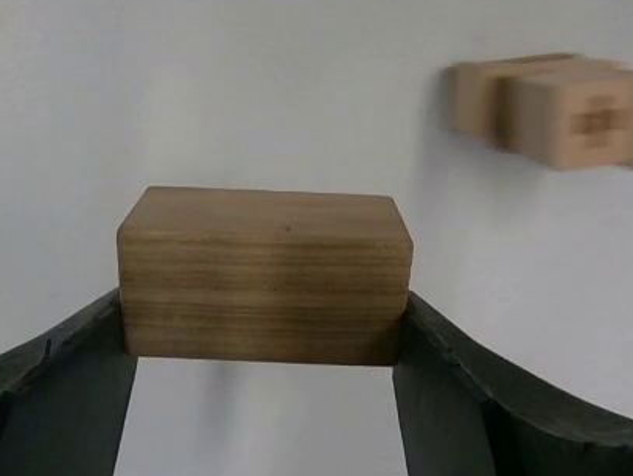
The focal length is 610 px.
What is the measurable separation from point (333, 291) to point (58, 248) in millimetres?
202

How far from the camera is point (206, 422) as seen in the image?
0.33 metres

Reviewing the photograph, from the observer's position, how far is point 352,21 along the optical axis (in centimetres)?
27.2

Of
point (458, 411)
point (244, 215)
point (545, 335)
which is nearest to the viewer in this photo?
point (458, 411)

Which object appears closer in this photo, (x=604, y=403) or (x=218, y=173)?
(x=218, y=173)

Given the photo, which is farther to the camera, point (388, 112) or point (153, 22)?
point (388, 112)

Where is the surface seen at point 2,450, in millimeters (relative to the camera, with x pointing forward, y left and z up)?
(77, 41, -27)

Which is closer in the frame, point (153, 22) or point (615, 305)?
point (153, 22)

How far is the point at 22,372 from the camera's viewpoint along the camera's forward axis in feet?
0.29

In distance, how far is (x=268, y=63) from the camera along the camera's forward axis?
0.894ft

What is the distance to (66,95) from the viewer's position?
0.26m

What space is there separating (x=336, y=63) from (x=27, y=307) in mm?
189

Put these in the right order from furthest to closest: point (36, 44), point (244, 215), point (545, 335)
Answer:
1. point (545, 335)
2. point (36, 44)
3. point (244, 215)

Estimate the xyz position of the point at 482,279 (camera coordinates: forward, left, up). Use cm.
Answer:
(33.1, -8.9, -2.2)

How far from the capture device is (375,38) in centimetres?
27.7

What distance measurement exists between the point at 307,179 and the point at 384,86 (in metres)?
0.06

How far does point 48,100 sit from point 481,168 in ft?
0.68

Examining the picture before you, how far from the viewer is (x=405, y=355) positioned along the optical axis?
12.8 cm

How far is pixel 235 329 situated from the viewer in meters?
0.13

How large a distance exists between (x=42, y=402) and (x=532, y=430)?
68 millimetres

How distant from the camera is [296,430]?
345mm

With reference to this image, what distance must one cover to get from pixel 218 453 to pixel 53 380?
268 mm

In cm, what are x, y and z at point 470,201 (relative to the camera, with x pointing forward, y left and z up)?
(31.4, -7.8, 1.9)
